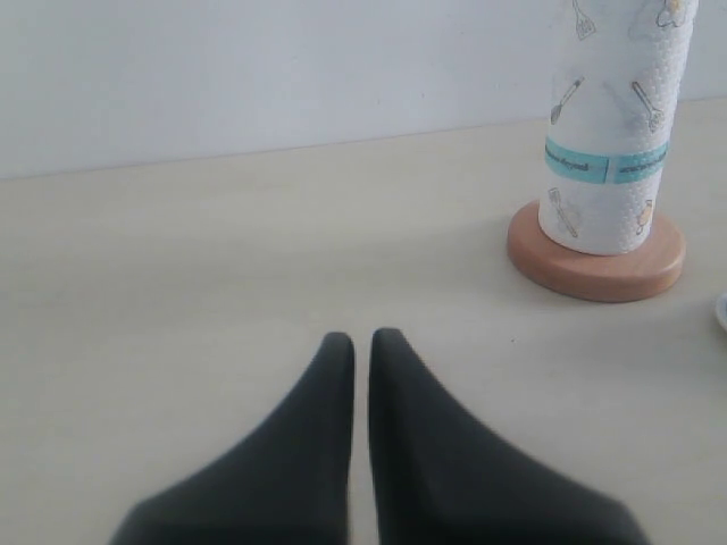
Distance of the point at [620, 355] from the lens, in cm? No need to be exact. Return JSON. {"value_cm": 36}
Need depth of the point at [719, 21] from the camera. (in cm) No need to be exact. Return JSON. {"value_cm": 66}
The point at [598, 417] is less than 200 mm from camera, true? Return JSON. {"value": false}
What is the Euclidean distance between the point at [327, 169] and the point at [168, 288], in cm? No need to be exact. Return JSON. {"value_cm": 24}
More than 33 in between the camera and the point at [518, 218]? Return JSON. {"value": false}
